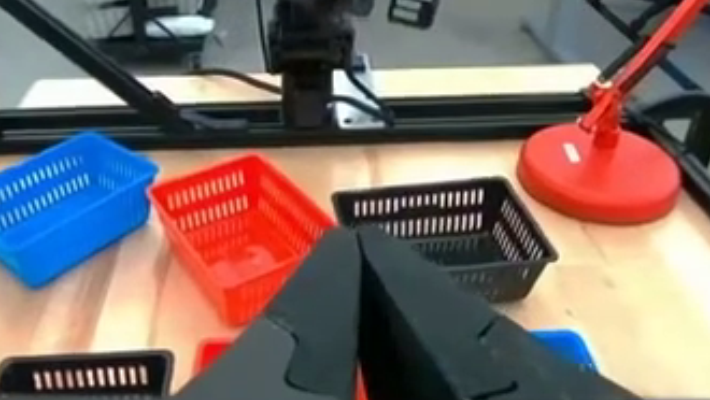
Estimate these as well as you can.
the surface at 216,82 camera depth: 85.1 cm.
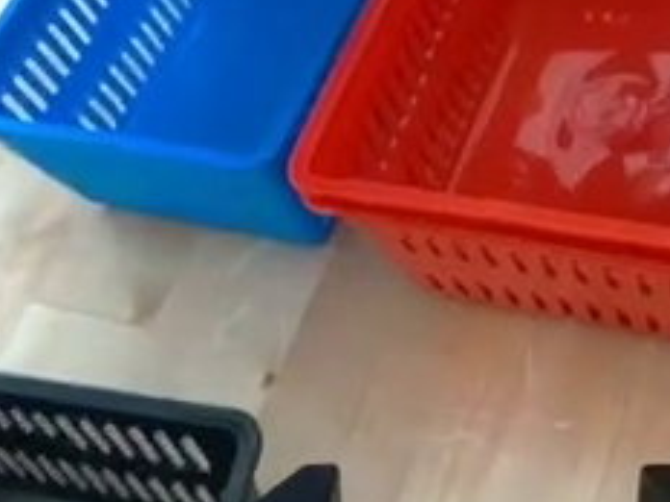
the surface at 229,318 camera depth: 27.7 cm.
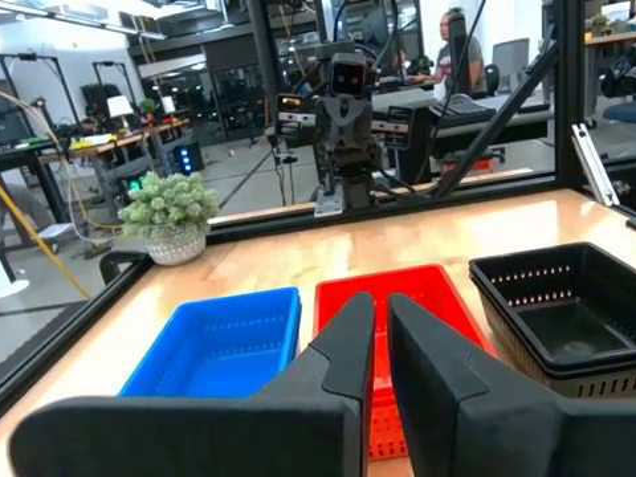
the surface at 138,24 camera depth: 429.0 cm.
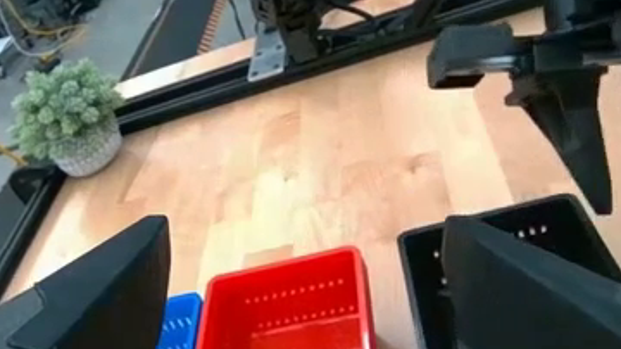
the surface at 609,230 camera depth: 41.1 cm.
